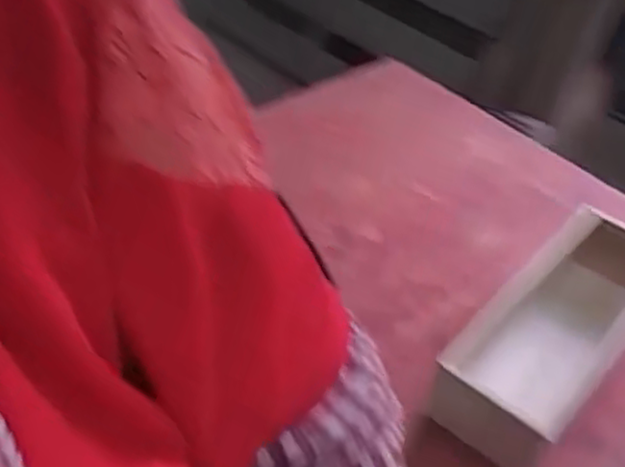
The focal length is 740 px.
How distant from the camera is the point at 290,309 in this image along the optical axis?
292 mm

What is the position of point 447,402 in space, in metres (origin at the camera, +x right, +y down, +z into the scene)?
(0.142, 0.177, 0.764)

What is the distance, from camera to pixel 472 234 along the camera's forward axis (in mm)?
1061

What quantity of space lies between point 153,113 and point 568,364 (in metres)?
0.710

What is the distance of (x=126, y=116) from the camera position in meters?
0.206

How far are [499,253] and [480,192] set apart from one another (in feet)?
0.444

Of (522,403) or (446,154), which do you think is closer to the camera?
(522,403)

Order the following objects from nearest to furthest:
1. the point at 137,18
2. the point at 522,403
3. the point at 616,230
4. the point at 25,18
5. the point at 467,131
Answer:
the point at 25,18
the point at 137,18
the point at 522,403
the point at 616,230
the point at 467,131

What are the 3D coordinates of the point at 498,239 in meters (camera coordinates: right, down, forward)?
(0.267, 0.009, 1.046)

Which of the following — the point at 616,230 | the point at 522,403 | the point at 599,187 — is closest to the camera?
the point at 522,403

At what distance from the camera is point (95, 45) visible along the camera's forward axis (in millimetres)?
195

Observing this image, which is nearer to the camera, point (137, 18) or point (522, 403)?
point (137, 18)

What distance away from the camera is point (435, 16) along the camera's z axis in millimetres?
1893

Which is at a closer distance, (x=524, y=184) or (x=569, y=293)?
(x=569, y=293)

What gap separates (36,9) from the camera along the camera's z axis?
183mm

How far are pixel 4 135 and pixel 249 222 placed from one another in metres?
0.097

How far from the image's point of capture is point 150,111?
212mm

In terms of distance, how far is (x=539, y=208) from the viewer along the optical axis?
1.095m

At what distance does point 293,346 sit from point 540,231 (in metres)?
0.828

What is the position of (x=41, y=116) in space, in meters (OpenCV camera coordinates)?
(-0.067, -0.029, 0.188)

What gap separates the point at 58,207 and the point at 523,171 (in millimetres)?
1051

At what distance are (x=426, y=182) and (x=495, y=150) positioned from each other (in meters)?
0.152

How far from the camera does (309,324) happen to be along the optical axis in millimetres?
301
